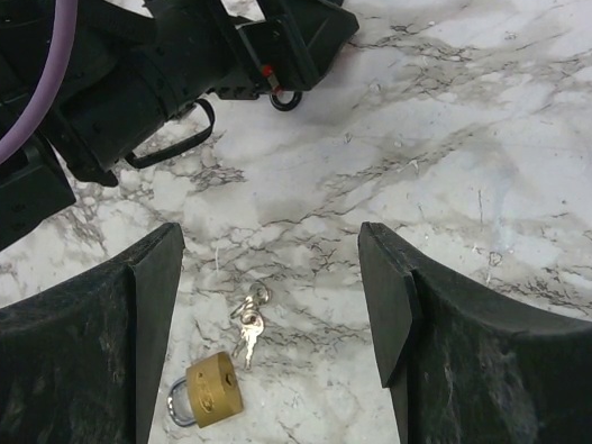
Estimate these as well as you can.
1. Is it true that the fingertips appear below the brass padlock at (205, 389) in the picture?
no
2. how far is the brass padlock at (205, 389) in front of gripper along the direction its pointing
roughly 0.012 meters
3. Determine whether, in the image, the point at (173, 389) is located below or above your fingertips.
below
